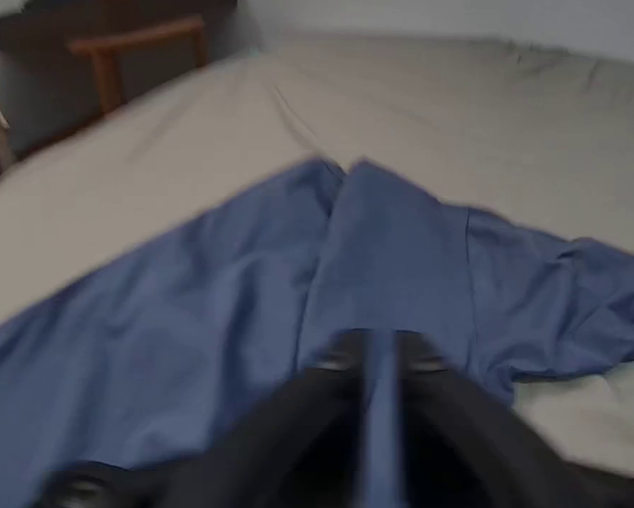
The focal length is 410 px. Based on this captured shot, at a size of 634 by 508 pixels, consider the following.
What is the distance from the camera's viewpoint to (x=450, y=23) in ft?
3.67

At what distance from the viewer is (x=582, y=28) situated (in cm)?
94.8

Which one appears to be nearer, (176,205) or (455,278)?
(455,278)

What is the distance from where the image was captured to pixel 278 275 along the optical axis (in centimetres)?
36.3

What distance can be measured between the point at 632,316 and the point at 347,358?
0.32 m

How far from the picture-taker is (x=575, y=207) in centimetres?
41.5

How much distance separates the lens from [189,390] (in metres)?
0.27

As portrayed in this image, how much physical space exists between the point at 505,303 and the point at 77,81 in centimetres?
208.5

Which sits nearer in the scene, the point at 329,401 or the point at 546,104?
the point at 329,401

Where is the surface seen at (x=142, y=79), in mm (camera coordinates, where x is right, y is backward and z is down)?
(-641, -1281, -573)

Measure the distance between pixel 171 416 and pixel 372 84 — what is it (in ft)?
2.41

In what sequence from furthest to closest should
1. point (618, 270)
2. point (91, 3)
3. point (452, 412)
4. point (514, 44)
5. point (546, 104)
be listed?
1. point (514, 44)
2. point (91, 3)
3. point (546, 104)
4. point (618, 270)
5. point (452, 412)

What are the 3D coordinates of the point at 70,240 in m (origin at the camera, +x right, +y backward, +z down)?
(-0.295, -0.440, 0.000)

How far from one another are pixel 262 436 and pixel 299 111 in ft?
2.24

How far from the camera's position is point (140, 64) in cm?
123.9

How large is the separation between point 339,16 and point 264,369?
1.32m

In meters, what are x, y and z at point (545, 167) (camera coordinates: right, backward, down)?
(0.313, -0.489, -0.109)

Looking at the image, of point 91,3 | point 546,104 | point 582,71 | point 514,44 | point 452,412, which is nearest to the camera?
point 452,412

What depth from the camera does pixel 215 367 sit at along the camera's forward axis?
28.4 cm

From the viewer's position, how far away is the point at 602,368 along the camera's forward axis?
25.3cm

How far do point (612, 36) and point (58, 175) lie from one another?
4.933 ft

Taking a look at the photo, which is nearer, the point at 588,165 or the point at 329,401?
the point at 329,401

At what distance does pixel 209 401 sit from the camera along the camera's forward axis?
262 millimetres
